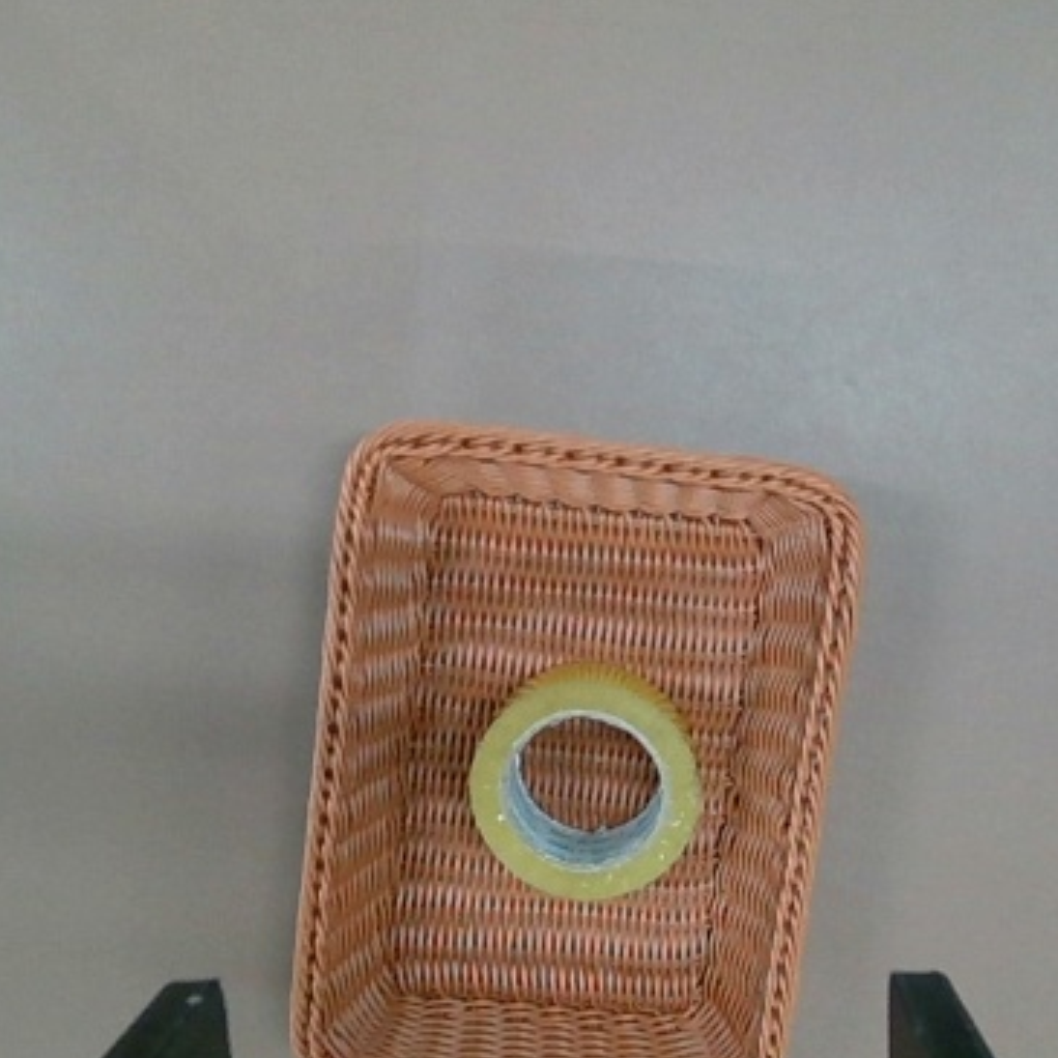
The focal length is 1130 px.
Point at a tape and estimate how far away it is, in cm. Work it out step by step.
Position in the image: (589, 865)
Edge pixels: (507, 866), (671, 702)
Size in pixels = √((671 − 507)² + (866 − 702)²) = 232 px
Real size ≈ 11.3 cm
Distance = focal length × real size ÷ size in pixels = 1130 × 11.3 ÷ 232 = 55.0 cm
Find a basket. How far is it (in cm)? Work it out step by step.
Position in the image: (500, 555)
Edge pixels: (318, 754), (819, 813)
Size in pixels = √((819 − 318)² + (813 − 754)²) = 504 px
Real size ≈ 24.2 cm
Distance = focal length × real size ÷ size in pixels = 1130 × 24.2 ÷ 504 = 54.3 cm
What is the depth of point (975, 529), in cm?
57.6
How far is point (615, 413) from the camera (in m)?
0.57
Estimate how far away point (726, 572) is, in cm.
57.5
